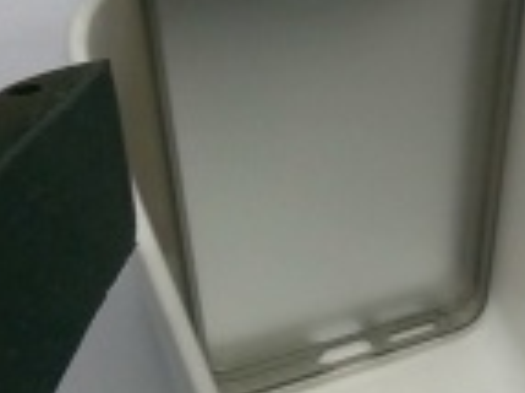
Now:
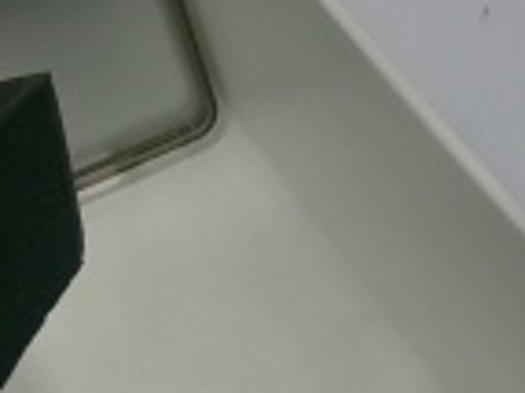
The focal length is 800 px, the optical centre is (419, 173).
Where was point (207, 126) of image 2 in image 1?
[469, 318]
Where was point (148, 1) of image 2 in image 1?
[461, 188]
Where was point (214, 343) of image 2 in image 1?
out of view
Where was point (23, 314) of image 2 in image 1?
on the gripper
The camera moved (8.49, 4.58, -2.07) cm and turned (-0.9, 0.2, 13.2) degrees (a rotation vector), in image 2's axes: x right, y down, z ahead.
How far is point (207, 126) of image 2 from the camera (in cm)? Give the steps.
In image 1: (469, 318)
Lens distortion: small
With the camera's turn undone = (469, 318) rotated by (0.9, -0.2, -13.2) degrees = (496, 290)
Disparity in x = 496 - 207 = 289 px
Pixels from centre = 496 - 419 = 77 px
Depth = (focal length × move right - pixels from centre × move ahead) / disparity = (800 × 8.49 - 77 × (-2.07)) / 289 = (6792 - (-159.39)) / 289 = 6951.39 / 289 = 24.1 cm
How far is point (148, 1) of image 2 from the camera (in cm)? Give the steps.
In image 1: (461, 188)
Lens distortion: small
With the camera's turn undone = (461, 188) rotated by (0.9, -0.2, -13.2) degrees = (459, 166)
Disparity in x = 459 - 148 = 311 px
Pixels from centre = 459 - 419 = 40 px
Depth = (focal length × move right - pixels from centre × move ahead) / disparity = (800 × 8.49 - 40 × (-2.07)) / 311 = (6792 - (-82.8)) / 311 = 6874.8 / 311 = 22.1 cm
